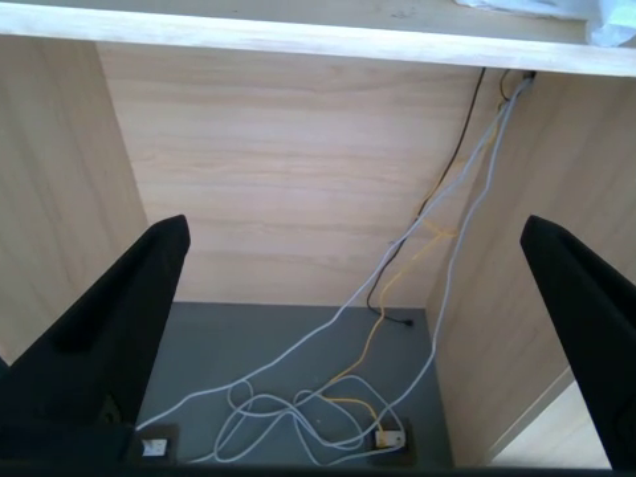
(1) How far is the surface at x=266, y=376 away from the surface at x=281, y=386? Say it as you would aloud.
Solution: five centimetres
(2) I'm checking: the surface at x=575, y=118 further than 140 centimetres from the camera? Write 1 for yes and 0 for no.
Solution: 0
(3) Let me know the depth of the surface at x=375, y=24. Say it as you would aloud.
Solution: twenty-three centimetres
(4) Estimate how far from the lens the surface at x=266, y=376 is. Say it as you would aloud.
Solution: one hundred sixteen centimetres
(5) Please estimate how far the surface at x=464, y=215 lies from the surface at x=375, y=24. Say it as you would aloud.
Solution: eighty-seven centimetres
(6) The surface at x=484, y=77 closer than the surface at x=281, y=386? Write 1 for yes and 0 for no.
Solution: 1
